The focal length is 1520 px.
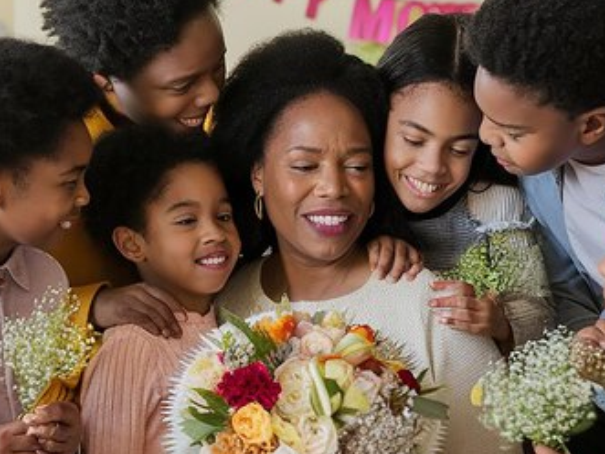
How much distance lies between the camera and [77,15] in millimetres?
2982

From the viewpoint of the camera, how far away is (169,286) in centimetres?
263

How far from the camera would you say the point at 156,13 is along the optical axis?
2.90 metres

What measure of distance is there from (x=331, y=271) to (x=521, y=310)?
364 mm

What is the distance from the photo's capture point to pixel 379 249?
8.75 feet

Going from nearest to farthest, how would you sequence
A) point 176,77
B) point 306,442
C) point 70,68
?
1. point 306,442
2. point 70,68
3. point 176,77

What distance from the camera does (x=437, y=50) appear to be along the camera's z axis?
8.94 ft

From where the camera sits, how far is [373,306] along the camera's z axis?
2.58 metres

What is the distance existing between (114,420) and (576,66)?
0.93 meters

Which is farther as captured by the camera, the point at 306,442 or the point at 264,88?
the point at 264,88

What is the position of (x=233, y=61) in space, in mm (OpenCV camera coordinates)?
(-369, -878, 8105)

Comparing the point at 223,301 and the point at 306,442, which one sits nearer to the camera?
the point at 306,442

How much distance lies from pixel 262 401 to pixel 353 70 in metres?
0.90

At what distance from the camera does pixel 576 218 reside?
2810mm

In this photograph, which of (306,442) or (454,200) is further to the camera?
(454,200)

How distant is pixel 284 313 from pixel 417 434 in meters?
0.29

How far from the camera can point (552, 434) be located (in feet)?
6.60

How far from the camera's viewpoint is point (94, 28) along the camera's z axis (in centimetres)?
294

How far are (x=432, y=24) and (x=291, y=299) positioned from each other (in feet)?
1.89

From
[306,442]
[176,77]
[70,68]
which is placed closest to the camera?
[306,442]

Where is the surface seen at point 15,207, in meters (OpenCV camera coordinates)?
(-0.44, -0.03, 2.34)

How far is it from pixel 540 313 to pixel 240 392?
92cm

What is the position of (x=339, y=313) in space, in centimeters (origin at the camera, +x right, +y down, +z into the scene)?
(5, 13, 220)
